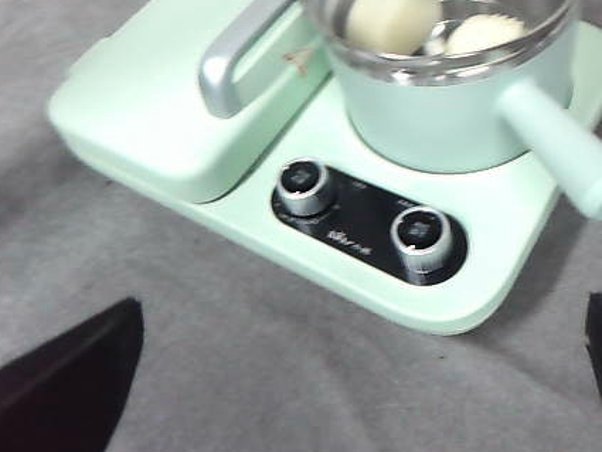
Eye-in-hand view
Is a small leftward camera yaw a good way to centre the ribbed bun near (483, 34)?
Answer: No.
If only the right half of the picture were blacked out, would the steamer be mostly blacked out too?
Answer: Yes.
